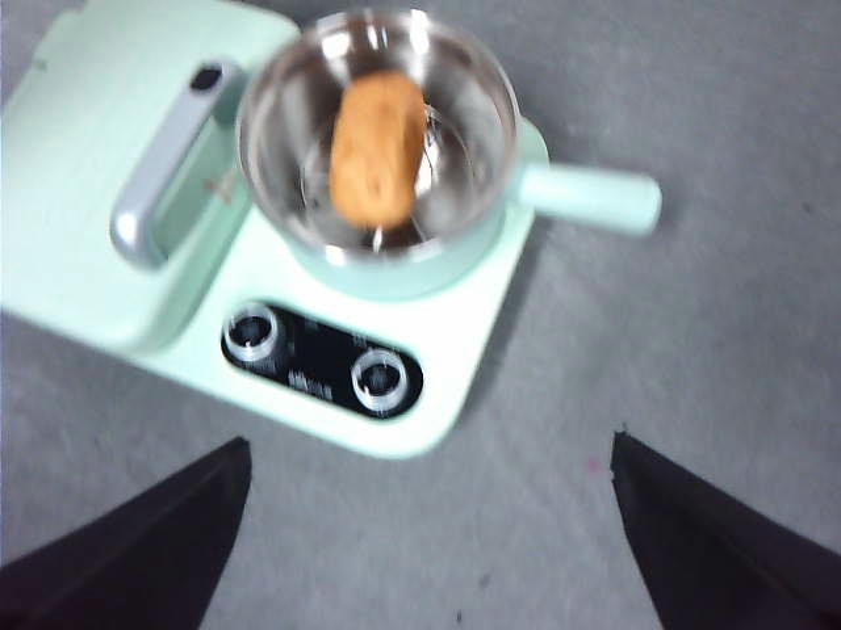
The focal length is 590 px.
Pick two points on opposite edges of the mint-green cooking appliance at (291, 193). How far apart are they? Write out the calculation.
Physical size ≈ 36.1 cm
Edge pixels: (19, 85), (509, 281)
Apparent size = sqrt((509 - 19)^2 + (281 - 85)^2) = 528 px
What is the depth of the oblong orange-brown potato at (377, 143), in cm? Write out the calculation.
Physical size ≈ 9.1 cm
Edge pixels: (366, 228), (387, 70)
Apparent size = sqrt((387 - 366)^2 + (228 - 70)^2) = 159 px
Depth = focal length * physical size / apparent size = 590 * 9.1 / 159 = 33.8 cm
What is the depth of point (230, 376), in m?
0.37
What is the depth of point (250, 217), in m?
0.40
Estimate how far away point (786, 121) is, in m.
0.48
